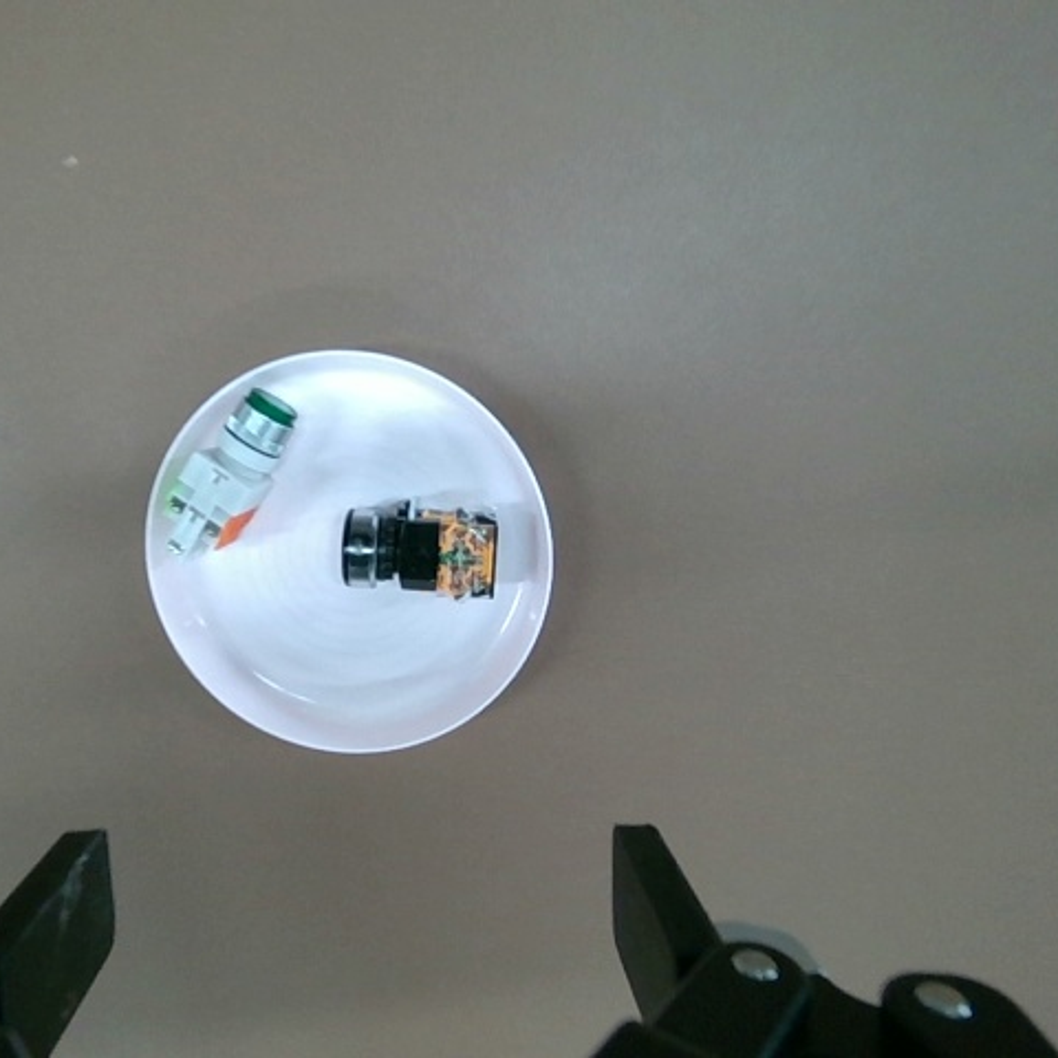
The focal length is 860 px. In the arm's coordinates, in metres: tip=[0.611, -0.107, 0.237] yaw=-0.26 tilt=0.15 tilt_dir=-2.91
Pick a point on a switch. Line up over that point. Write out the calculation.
Switch: pixel (417, 552)
Going straight down, the gripper lands at: (452, 581)
Offset right in the picture: about -0.015 m
Offset up in the picture: about 0.013 m
Picture right, in the arm's axes = (cos(yaw), sin(yaw)) = (cos(-0.26), sin(-0.26)) = (0.966, -0.257)
Picture up, in the arm's axes = (-sin(yaw), cos(yaw)) = (0.257, 0.966)
Move = offset right * picture right + offset up * picture up = -0.015 * (0.966, -0.257) + 0.013 * (0.257, 0.966) = (-0.011, 0.016) m
New position = tip + move = (0.611, -0.107) + (-0.011, 0.016) = (0.600, -0.091) m
Distance to move = sqrt((-0.011)^2 + 0.016^2) = 0.019 m
Lined up already (within 0.02 m)? 0.019 < 0.02, so yes
